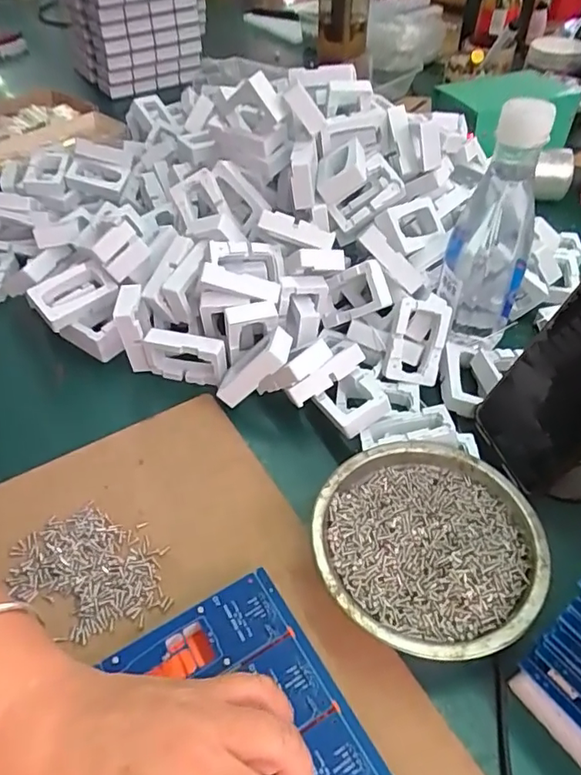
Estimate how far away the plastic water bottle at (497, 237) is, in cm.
39.6
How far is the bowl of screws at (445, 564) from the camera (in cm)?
31.6
